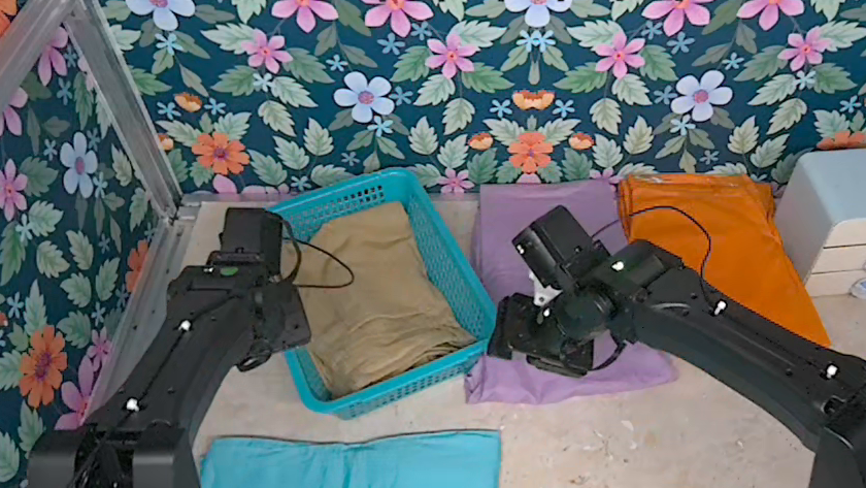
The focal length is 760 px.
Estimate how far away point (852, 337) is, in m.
1.060
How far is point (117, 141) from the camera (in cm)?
113.2
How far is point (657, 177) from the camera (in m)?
1.235
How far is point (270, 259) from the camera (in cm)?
75.6
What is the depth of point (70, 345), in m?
1.009
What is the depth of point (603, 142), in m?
1.188
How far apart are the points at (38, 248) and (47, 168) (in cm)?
10.4
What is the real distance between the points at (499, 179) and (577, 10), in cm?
31.5
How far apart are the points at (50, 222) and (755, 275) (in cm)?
96.7
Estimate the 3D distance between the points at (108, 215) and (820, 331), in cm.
103.1
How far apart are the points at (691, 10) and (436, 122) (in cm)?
40.2
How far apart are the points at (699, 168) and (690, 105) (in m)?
0.132
